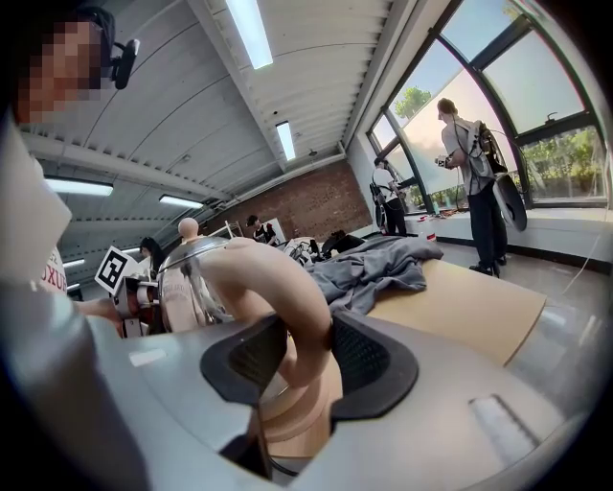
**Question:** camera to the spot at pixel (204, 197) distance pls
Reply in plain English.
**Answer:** Its depth is about 3.18 m.

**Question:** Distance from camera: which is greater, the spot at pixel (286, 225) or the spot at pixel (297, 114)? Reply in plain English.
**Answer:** The spot at pixel (286, 225).

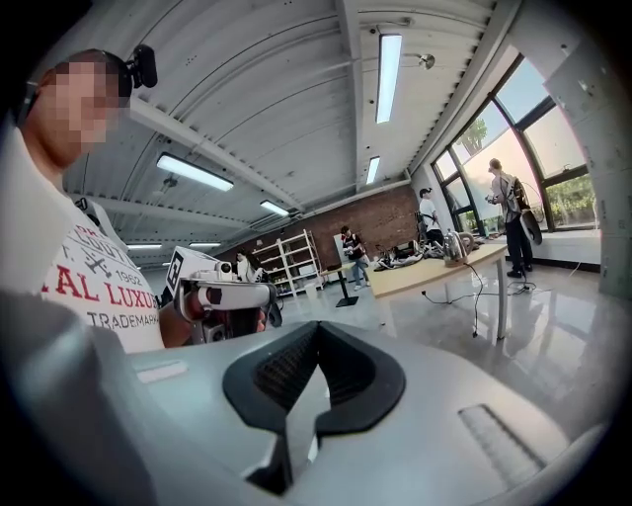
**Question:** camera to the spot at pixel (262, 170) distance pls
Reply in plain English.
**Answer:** Its depth is about 2.51 m.

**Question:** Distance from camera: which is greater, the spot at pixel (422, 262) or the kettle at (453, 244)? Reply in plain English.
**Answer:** The spot at pixel (422, 262).

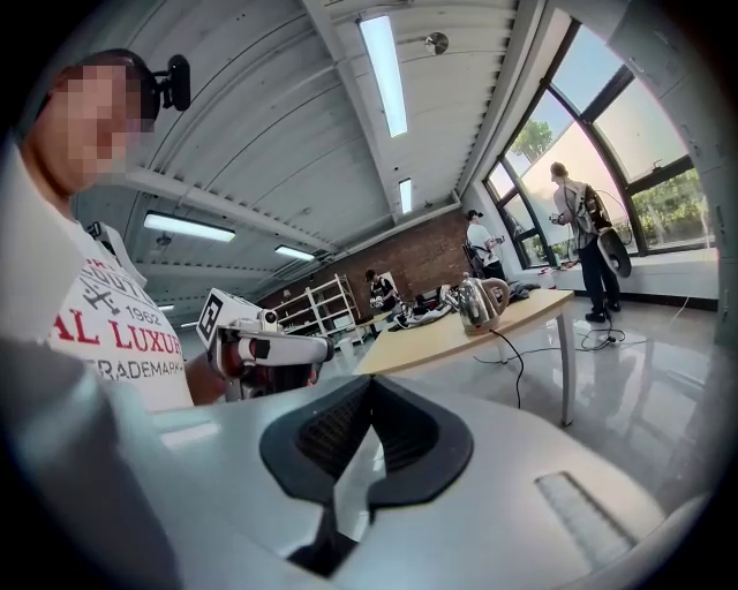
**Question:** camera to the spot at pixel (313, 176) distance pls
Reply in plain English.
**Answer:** Its depth is about 2.09 m.

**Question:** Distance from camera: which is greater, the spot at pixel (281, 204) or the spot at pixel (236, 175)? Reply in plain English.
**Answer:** The spot at pixel (281, 204).

